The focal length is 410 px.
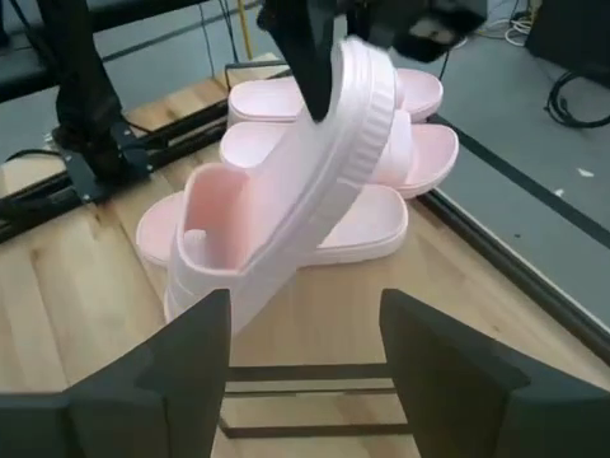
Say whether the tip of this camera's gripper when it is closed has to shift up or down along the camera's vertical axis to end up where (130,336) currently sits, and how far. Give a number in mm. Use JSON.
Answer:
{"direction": "down", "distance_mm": 118}

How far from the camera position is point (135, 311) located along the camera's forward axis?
527 millimetres

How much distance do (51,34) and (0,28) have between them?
54.4cm

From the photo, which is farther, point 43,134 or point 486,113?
point 486,113

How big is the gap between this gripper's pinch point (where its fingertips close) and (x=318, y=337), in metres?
0.25

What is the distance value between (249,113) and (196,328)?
42.7 cm

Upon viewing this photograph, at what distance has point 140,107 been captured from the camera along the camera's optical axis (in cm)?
79.2

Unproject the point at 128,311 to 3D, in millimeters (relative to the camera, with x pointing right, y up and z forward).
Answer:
(-234, -109, 527)

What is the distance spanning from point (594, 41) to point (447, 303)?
2230 mm

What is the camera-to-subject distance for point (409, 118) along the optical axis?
44.1cm

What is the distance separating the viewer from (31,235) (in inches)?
23.88

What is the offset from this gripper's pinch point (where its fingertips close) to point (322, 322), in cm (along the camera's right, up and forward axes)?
(1.3, -6.2, 25.2)

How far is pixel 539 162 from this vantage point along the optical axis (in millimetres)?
1893

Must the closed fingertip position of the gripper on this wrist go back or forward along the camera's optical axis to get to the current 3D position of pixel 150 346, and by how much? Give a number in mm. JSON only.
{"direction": "back", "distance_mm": 40}

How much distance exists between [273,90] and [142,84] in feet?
6.80

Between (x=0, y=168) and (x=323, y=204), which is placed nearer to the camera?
(x=323, y=204)

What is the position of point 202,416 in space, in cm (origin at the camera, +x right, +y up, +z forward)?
(-1.9, -3.6, 7.6)

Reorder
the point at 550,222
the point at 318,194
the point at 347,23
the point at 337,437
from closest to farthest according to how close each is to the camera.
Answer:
1. the point at 318,194
2. the point at 347,23
3. the point at 337,437
4. the point at 550,222

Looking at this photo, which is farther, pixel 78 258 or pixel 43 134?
pixel 43 134

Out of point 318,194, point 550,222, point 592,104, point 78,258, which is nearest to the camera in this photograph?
point 318,194

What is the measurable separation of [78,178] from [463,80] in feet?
7.11

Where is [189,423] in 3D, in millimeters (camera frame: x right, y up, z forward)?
(-19, -33, 68)

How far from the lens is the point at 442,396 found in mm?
78

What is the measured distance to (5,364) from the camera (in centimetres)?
48.4

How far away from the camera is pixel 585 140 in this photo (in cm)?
196.7

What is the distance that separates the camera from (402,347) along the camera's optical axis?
94mm

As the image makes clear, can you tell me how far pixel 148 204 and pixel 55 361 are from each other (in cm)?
26.4
